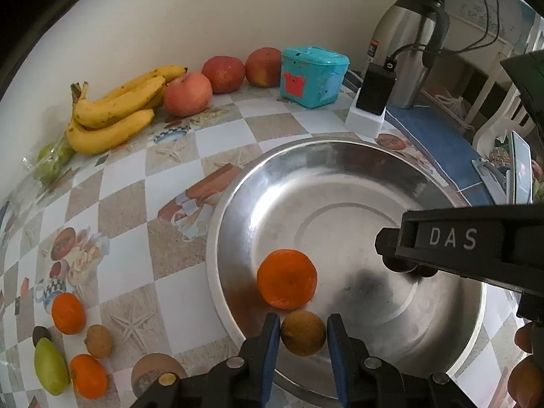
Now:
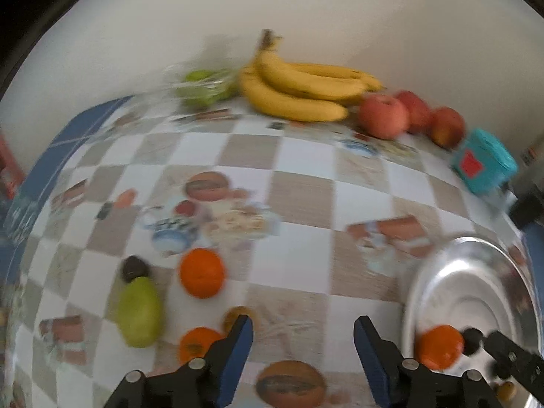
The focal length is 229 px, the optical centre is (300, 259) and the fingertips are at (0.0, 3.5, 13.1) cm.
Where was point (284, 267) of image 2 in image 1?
[119, 276]
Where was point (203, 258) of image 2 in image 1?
[61, 301]
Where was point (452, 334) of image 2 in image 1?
[282, 258]
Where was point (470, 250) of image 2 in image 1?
[304, 159]
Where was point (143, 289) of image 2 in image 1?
[42, 347]
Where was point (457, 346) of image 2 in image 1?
[296, 269]
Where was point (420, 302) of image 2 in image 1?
[239, 242]
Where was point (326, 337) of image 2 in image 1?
[164, 321]
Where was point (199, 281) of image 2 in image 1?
[62, 320]
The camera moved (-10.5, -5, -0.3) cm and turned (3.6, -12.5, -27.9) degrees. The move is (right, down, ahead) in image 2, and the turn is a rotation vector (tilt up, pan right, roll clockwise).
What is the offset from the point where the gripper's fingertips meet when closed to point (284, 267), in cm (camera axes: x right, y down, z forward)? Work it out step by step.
In image 1: (119, 276)
Lens distortion: too large to triangulate
Depth ≈ 19.2 cm
Right of the camera = (x − centre x) × depth / focal length = (284 − 300) × 19.2 / 229 = -1.3 cm
Down from the camera = (y − centre y) × depth / focal length = (267 − 259) × 19.2 / 229 = 0.7 cm
From the fingertips = (right, down, depth) − fingertips = (-1.3, 0.7, 19.2) − (0.0, 3.5, 13.1) = (-1.3, -2.8, 6.1) cm
Is that point where the fingertips would close? no
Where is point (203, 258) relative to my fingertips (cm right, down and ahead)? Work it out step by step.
In image 1: (61, 301)
Lens distortion: too large to triangulate
Depth ≈ 15.6 cm
Right of the camera ≈ -7.1 cm
Down from the camera ≈ 0.0 cm
From the fingertips = (right, down, depth) − fingertips = (-7.1, 0.0, 15.6) − (0.0, 3.5, 13.1) = (-7.1, -3.5, 2.5) cm
Is that point where the fingertips would close? no
